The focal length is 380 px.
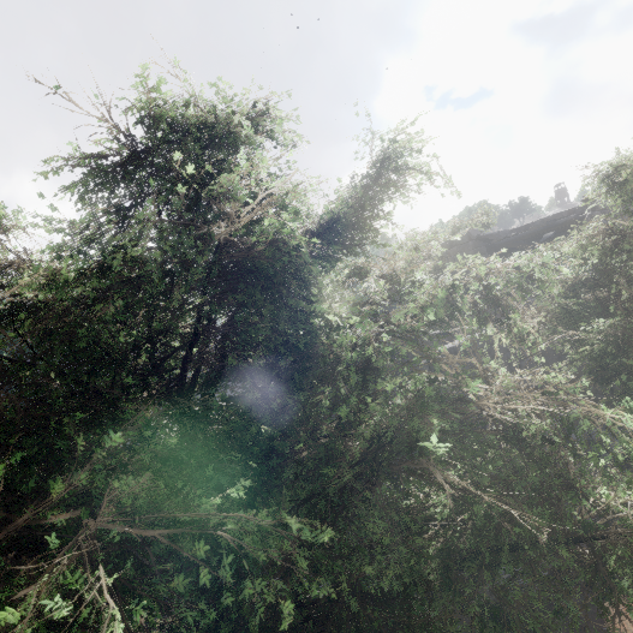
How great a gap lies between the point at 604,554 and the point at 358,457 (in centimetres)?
192

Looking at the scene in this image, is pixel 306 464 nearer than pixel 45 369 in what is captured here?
Yes

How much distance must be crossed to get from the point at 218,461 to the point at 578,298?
25.8ft

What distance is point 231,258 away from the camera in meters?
3.28

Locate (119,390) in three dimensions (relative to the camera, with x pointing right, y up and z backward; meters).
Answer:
(-1.85, -0.70, -3.50)

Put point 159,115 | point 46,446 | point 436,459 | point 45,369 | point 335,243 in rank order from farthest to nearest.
point 335,243, point 45,369, point 159,115, point 46,446, point 436,459

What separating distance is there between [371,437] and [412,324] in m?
2.15

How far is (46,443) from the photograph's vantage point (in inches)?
97.1

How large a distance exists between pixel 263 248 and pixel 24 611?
246cm

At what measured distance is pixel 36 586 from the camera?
117 centimetres

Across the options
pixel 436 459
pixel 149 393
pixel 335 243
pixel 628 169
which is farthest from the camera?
pixel 628 169

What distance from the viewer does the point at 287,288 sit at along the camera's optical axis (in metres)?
3.44

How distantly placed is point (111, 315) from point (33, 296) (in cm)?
152

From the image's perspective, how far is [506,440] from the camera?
259 cm

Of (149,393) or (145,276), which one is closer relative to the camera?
(145,276)

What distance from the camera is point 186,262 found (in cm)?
271

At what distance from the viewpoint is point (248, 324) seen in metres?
3.78

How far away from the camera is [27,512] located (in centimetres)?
157

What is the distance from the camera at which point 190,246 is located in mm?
2825

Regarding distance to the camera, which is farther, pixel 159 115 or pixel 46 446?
pixel 159 115

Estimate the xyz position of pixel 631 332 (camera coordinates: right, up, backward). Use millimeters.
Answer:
(4861, -263, -6120)

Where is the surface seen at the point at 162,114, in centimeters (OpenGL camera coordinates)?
(-119, 154, -301)

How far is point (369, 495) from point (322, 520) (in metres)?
0.39
